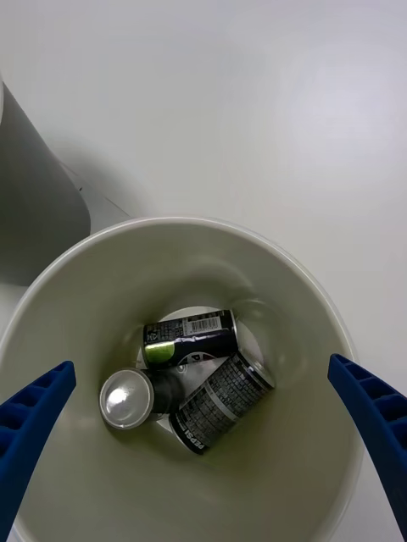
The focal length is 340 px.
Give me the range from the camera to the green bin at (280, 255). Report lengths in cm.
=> ~19.2 centimeters.
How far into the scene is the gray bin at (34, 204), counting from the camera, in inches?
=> ~11.6 inches.
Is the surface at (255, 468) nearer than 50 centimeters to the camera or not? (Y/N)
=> Y.
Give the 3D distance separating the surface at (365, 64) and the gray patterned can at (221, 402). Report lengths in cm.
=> ~49.9 centimeters.
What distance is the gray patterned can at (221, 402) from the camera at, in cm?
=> ~31.7 centimeters.
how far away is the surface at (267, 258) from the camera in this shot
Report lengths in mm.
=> ~204 millimeters.
